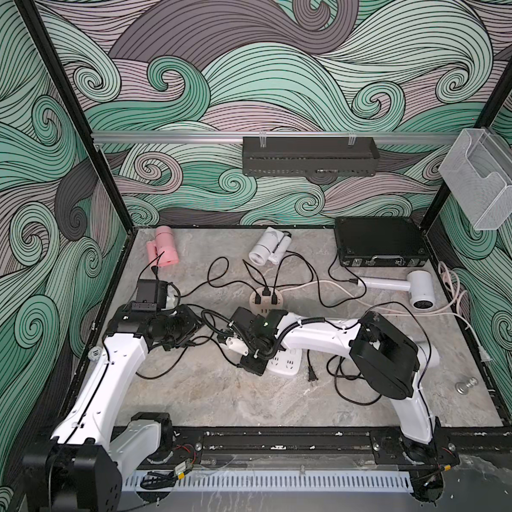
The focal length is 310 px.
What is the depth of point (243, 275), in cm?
108.8
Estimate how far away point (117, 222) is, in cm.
118.7
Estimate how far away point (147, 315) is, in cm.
57.7
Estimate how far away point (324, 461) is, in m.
0.73
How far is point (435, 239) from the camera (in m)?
1.21
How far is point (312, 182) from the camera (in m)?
1.13
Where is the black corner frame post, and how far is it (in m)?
(434, 213), 1.192 m
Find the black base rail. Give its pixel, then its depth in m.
(345, 447), 0.759 m
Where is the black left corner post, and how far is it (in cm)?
(100, 158), 101.5 cm
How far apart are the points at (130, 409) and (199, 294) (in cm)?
37.9
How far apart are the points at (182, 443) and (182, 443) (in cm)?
0.1
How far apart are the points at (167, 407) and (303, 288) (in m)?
0.53
